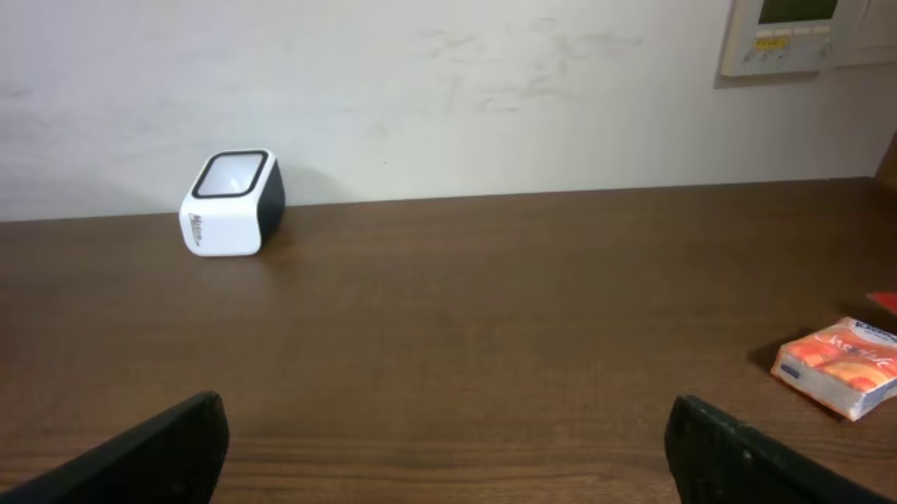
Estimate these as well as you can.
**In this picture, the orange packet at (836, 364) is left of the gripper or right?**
Right

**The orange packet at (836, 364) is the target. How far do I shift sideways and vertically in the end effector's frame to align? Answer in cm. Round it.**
Right: 25 centimetres, then down: 12 centimetres

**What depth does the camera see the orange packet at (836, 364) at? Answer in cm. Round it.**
29 centimetres

